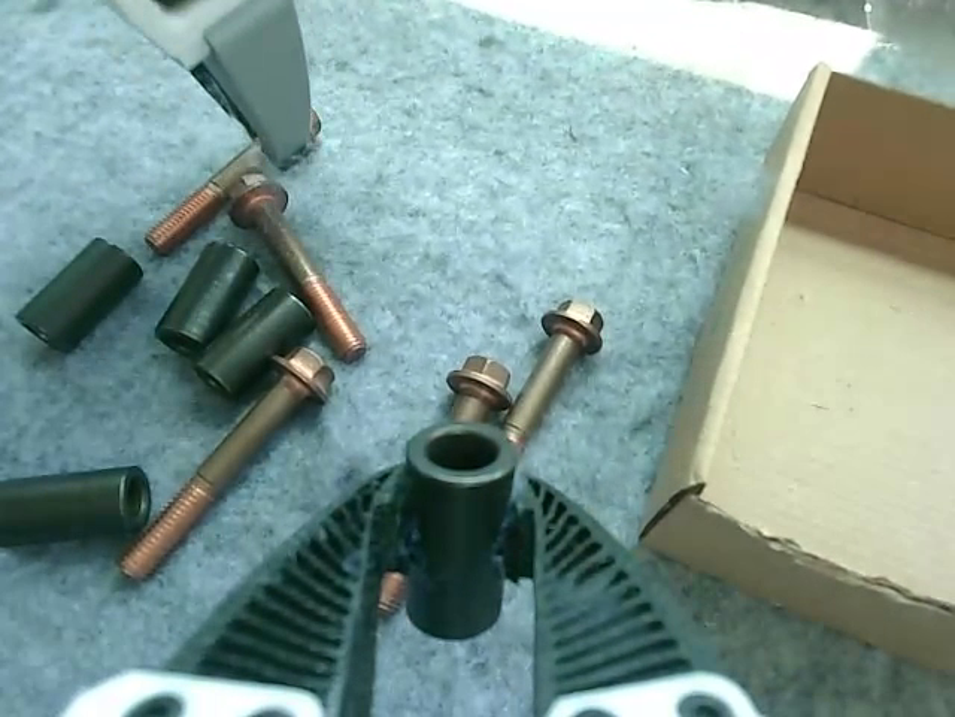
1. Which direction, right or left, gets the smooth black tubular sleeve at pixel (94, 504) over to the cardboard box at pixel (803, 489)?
right
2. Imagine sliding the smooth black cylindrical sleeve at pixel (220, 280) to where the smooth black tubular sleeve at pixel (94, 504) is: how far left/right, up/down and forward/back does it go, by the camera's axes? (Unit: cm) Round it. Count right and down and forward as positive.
[-2, 6, -4]
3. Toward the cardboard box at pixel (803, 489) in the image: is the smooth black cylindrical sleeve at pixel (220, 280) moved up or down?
down
